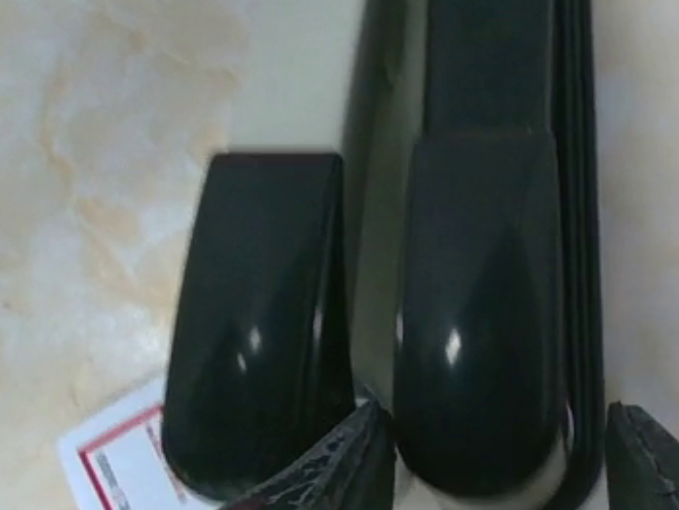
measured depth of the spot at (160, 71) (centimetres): 23.5
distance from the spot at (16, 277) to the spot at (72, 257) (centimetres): 1.6
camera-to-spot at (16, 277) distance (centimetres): 23.6
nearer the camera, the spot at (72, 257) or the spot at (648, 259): spot at (648, 259)
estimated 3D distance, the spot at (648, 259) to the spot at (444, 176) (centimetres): 6.6
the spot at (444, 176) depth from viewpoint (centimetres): 14.5
